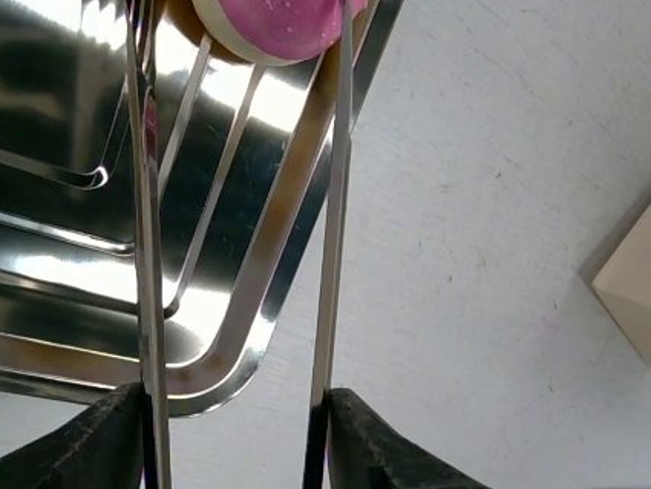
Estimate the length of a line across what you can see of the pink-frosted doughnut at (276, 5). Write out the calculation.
Actual size ~ 5.0 cm
Edges: (196, 12), (340, 12)
Size in the image = 340 - 196 = 144 px
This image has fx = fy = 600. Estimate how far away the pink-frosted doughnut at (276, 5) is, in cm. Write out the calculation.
Distance = focal length * actual size / size in the image = 600 * 5.0 / 144 = 20.8 cm
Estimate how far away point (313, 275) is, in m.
0.280
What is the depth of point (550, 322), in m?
0.348
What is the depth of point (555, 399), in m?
0.377
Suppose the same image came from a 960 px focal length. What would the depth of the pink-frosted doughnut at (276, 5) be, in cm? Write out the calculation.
Distance = focal length * actual size / size in the image = 960 * 5.0 / 144 = 33.3 cm
